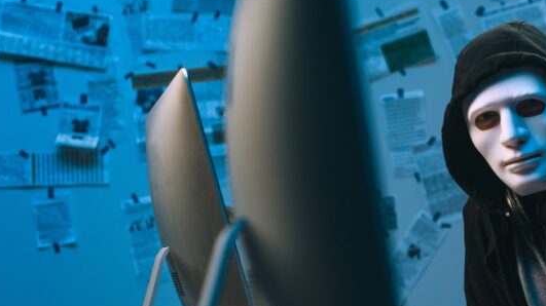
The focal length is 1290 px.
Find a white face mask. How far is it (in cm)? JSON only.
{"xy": [520, 131], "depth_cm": 231.6}
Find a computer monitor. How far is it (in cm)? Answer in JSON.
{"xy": [195, 221], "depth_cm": 176.8}
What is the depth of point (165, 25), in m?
3.508
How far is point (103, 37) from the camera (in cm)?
346.6
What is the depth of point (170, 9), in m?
3.518
